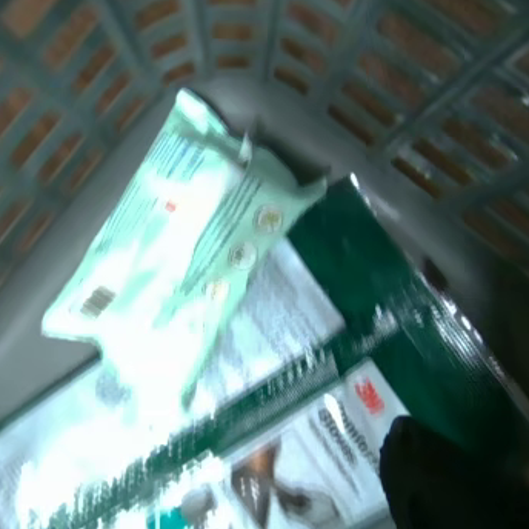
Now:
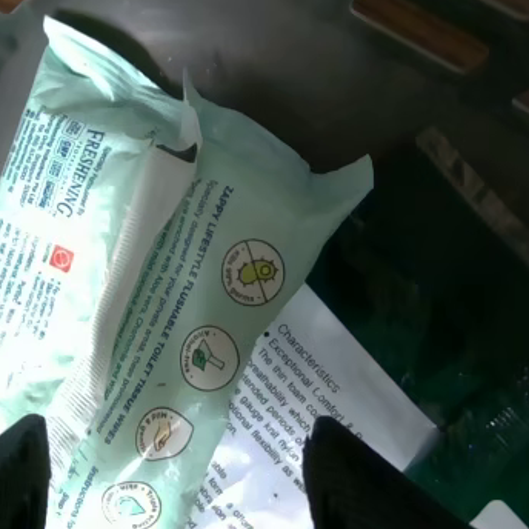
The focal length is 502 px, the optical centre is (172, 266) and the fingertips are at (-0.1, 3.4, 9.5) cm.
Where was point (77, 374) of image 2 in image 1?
[173, 262]
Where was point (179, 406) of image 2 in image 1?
[225, 276]
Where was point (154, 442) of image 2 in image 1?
[210, 292]
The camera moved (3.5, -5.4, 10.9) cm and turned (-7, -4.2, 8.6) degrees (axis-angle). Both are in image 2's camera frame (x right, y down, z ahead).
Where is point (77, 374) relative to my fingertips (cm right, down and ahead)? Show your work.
Match in image 1: (173, 262)
Lens distortion: small
With the camera's turn undone = (173, 262) rotated by (7, 4.2, -8.6) degrees = (205, 198)
Shift in y = 198 - 374 = -176 px
Pixels from centre = 198 - 266 = -68 px
Depth = (focal length * move down - pixels from centre * move ahead) / shift = (502 * (-5.4) - (-68) * 10.9) / (-176) = (-2710.8 - (-741.2)) / (-176) = -1969.6 / (-176) = 11.2 cm
Right of the camera = (x - centre x) * depth / focal length = (77 - 172) * 11.2 / 502 = -2.1 cm
Down from the camera = (y - centre y) * depth / focal length = (374 - 266) * 11.2 / 502 = 2.4 cm
From the fingertips = (right, down, depth) - fingertips = (-2.1, 2.4, 11.2) - (-0.1, 3.4, 9.5) = (-2.0, -1.0, 1.7) cm
Would closing now pinch that exact spot? no
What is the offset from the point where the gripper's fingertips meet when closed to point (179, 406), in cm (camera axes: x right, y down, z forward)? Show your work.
Match in image 1: (225, 276)
Lens distortion: small
With the camera's turn undone = (225, 276) rotated by (7, 4.2, -8.6) degrees = (259, 203)
Shift in y = 203 - 406 = -203 px
Pixels from centre = 203 - 266 = -63 px
Depth = (focal length * move down - pixels from centre * move ahead) / shift = (502 * (-5.4) - (-63) * 10.9) / (-203) = (-2710.8 - (-686.7)) / (-203) = -2024.1 / (-203) = 10.0 cm
Right of the camera = (x - centre x) * depth / focal length = (179 - 172) * 10.0 / 502 = 0.1 cm
Down from the camera = (y - centre y) * depth / focal length = (406 - 266) * 10.0 / 502 = 2.8 cm
From the fingertips = (right, down, depth) - fingertips = (0.1, 2.8, 10.0) - (-0.1, 3.4, 9.5) = (0.2, -0.6, 0.5) cm
Would closing now pinch that exact spot? maybe
